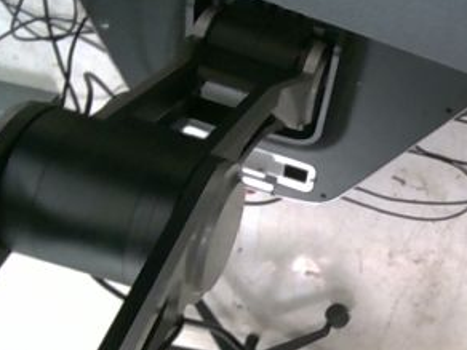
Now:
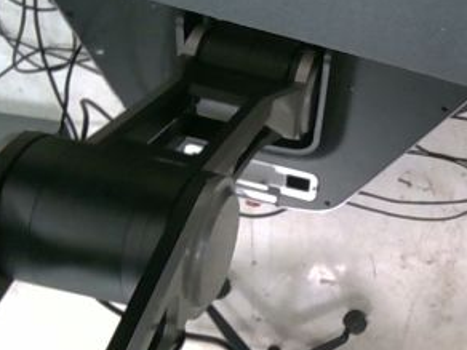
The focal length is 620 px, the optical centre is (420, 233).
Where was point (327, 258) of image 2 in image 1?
[314, 250]
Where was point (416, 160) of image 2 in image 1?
[413, 159]
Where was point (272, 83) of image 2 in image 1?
[281, 72]
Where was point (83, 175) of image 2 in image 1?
[93, 150]
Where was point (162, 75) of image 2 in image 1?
[167, 55]
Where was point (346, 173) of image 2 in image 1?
[345, 167]
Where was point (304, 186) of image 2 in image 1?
[302, 177]
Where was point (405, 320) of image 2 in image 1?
[387, 317]
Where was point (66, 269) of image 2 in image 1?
[68, 245]
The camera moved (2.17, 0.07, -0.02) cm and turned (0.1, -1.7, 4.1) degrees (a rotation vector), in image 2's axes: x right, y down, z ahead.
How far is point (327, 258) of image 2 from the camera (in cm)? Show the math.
In image 1: (314, 250)
Lens distortion: small
Without the rotation = (314, 250) rotated by (-0.1, 1.7, -4.1) degrees = (334, 258)
Parallax in x = 334 - 327 = 7 px, too small to triangulate
Depth ≈ 174.9 cm
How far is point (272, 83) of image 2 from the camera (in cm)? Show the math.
In image 1: (281, 72)
Lens distortion: small
Without the rotation = (281, 72) rotated by (-0.1, 1.7, -4.1) degrees = (289, 84)
Parallax in x = 289 - 272 = 17 px
Pixels from centre = 289 - 420 = -131 px
Depth = (focal length · move right - pixels from centre · move ahead) / parallax = (620 · 2.17 - (-131) · (-0.02)) / 17 = (1345.4 - 2.62) / 17 = 1342.78 / 17 = 79.0 cm
